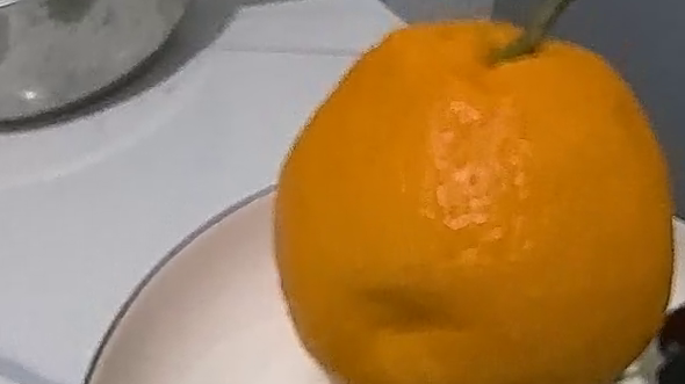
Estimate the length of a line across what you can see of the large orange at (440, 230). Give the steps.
Physical size ≈ 8.3 cm
Endpoints: (274, 230), (673, 230)
Size in the image = 673 − 274 = 399 px
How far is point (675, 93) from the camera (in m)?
0.412
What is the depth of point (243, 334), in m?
0.186
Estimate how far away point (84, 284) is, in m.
0.212
